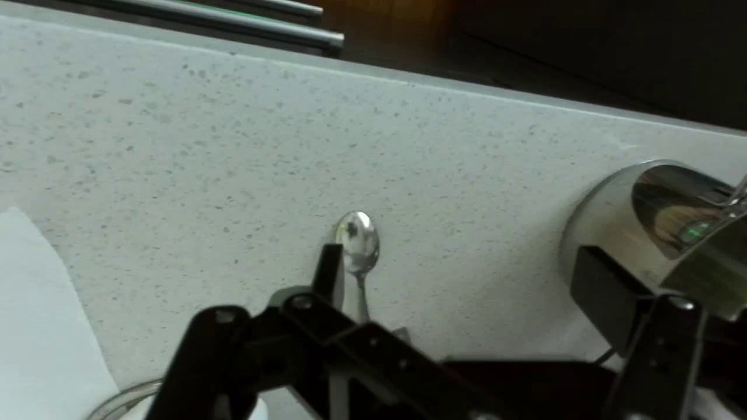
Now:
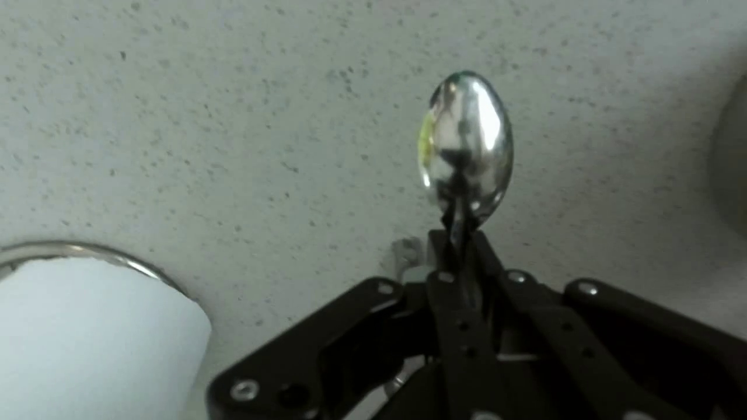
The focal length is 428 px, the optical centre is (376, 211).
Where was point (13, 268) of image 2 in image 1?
[128, 408]
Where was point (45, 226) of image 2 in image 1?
[156, 371]
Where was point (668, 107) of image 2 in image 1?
[536, 236]
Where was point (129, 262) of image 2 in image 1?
hidden
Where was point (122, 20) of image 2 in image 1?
[241, 246]
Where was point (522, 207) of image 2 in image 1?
[463, 297]
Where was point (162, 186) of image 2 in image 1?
hidden
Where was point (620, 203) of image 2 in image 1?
[516, 285]
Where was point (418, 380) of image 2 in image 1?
on the gripper
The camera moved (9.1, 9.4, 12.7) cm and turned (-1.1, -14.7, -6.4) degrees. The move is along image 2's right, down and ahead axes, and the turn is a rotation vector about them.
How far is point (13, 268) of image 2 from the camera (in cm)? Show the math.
In image 1: (128, 408)
Lens distortion: small
Corrected for the turn = (128, 408) rotated by (1.1, 14.7, 6.4) degrees = (242, 358)
Disparity in x = 242 - 13 = 229 px
Pixels from centre = 242 - 376 = -134 px
Depth = (focal length * move right - pixels from centre * move ahead) / disparity = (428 * 9.1 - (-134) * 12.7) / 229 = (3894.8 - (-1701.8)) / 229 = 5596.6 / 229 = 24.4 cm
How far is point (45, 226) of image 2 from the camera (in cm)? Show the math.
In image 1: (156, 371)
Lens distortion: small
Corrected for the turn = (156, 371) rotated by (1.1, 14.7, 6.4) degrees = (268, 330)
Disparity in x = 268 - 45 = 223 px
Pixels from centre = 268 - 376 = -108 px
Depth = (focal length * move right - pixels from centre * move ahead) / disparity = (428 * 9.1 - (-108) * 12.7) / 223 = (3894.8 - (-1371.6)) / 223 = 5266.4 / 223 = 23.6 cm
